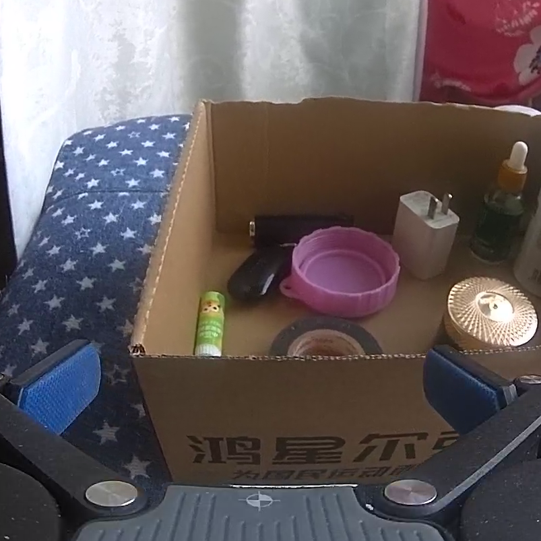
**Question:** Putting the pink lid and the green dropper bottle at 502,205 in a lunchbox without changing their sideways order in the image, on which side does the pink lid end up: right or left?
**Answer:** left

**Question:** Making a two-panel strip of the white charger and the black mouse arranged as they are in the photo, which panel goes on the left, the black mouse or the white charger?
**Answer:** the black mouse

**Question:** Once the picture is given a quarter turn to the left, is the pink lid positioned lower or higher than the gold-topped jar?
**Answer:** lower

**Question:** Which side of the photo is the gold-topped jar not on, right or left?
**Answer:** left

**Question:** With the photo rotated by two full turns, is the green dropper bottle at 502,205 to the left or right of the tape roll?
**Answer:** right

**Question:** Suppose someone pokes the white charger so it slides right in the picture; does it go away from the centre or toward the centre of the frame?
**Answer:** away from the centre

